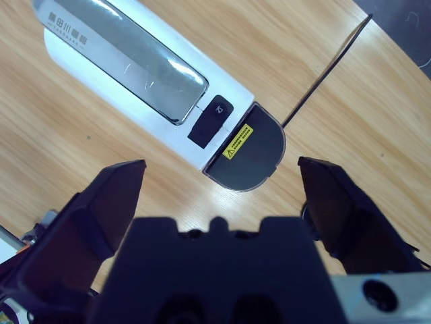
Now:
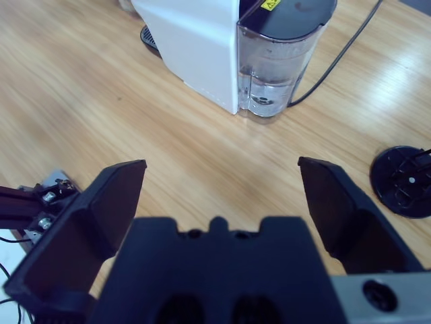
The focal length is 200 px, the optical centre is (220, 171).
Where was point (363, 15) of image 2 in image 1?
[339, 47]
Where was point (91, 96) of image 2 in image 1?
[57, 132]
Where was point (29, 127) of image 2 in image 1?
[1, 165]
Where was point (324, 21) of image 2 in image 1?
[271, 174]
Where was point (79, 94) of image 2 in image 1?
[43, 129]
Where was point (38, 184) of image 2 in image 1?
[37, 224]
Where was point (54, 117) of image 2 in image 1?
[24, 155]
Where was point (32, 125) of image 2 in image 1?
[4, 162]
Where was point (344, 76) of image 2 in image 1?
[302, 124]
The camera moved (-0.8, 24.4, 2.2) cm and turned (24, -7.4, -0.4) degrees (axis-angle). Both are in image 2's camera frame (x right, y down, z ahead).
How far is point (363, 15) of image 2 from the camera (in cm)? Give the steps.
Match in image 1: (339, 47)
Lens distortion: too large to triangulate
Depth ≈ 38.8 cm
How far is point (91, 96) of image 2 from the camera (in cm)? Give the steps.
Match in image 1: (57, 132)
Lens distortion: small
Corrected for the turn = (57, 132) rotated by (-24, 7.4, 0.4) degrees = (95, 216)
Shift in y = 216 - 96 = 120 px
Pixels from centre = 216 - 171 = 45 px
Depth = (focal length * move down - pixels from centre * move ahead) / shift = (200 * 24.4 - 45 * 2.2) / 120 = (4880 - 99) / 120 = 4781 / 120 = 39.8 cm
